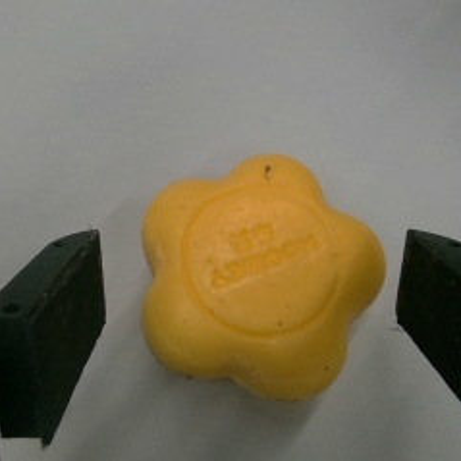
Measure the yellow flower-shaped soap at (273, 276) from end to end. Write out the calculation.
Actual span ≈ 5.8 cm
Opposite edges: (143, 238), (369, 304)
Apparent span = √((369 − 143)² + (304 − 238)²) = 235 px
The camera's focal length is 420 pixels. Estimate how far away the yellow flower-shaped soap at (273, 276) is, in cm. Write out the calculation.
Distance = focal length × actual span ÷ apparent span = 420 × 5.8 ÷ 235 = 10.4 cm
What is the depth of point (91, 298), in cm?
8.7
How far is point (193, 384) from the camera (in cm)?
12.0
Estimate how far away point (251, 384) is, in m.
0.095
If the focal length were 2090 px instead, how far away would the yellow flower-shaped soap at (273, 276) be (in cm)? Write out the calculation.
Distance = focal length × actual span ÷ apparent span = 2090 × 5.8 ÷ 235 = 51.6 cm
